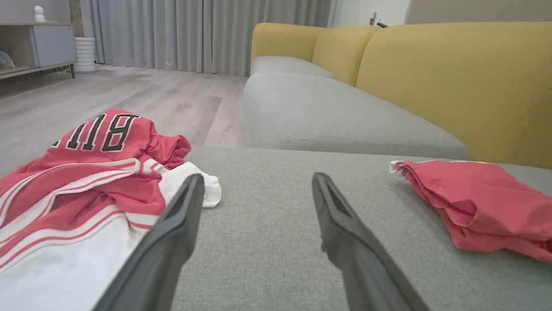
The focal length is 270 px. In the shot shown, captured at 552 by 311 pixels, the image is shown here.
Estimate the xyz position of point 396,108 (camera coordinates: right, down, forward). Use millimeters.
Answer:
(428, -167, 1006)

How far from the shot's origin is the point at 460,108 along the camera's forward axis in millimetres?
885

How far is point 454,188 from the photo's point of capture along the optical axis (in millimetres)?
303

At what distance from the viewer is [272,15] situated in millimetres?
3410

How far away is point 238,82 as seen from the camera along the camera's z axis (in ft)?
10.40

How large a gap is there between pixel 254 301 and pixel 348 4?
3.17 metres

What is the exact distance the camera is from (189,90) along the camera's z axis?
2.48m

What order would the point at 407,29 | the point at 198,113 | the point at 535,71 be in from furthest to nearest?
1. the point at 198,113
2. the point at 407,29
3. the point at 535,71

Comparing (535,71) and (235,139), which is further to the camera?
(235,139)

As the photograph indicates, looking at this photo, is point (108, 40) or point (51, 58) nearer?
point (51, 58)

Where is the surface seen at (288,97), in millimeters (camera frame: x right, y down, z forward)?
(44, -208, 978)

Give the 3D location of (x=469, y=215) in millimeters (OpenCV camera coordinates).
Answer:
(185, 58, 268)

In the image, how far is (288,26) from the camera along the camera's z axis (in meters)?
2.79

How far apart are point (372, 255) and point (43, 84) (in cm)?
298.7

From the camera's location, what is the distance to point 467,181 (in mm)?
312

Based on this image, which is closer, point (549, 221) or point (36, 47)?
point (549, 221)

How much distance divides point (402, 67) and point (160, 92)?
1912mm

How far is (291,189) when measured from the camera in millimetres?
342

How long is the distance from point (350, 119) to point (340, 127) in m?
0.06

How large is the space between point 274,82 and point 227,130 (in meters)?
0.52

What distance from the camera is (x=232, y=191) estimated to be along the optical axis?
32.5 centimetres

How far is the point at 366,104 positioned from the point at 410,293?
3.243ft

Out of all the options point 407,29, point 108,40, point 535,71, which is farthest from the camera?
point 108,40
